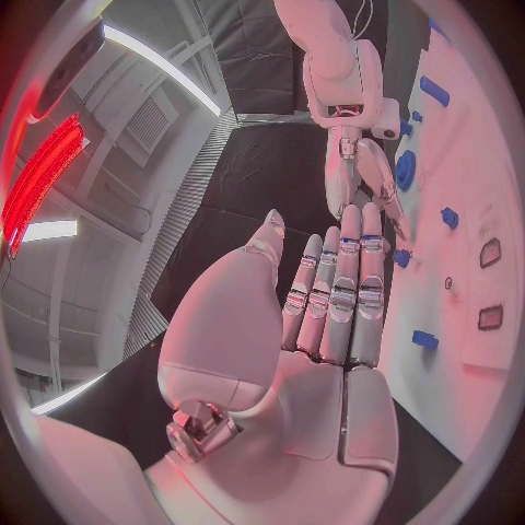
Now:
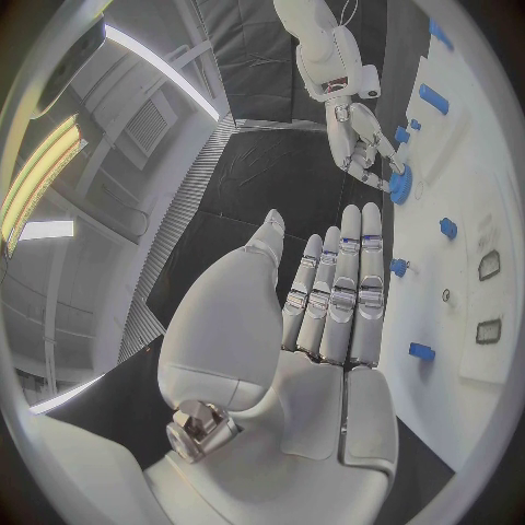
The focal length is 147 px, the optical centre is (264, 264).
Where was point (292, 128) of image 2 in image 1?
[294, 122]
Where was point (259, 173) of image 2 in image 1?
[262, 167]
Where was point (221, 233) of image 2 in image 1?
[224, 228]
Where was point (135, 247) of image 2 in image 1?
[138, 244]
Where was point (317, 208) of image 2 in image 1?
[320, 201]
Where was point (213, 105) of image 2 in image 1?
[214, 100]
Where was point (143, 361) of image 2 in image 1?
[146, 358]
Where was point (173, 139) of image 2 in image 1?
[174, 136]
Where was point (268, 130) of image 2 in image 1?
[270, 124]
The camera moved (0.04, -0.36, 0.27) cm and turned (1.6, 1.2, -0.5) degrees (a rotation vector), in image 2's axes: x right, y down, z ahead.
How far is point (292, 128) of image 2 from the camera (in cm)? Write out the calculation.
Match in image 1: (294, 122)
Lens distortion: too large to triangulate
Estimated depth ≈ 100.2 cm
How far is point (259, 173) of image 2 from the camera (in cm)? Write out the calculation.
Match in image 1: (262, 167)
Lens distortion: too large to triangulate
Estimated depth ≈ 96.6 cm
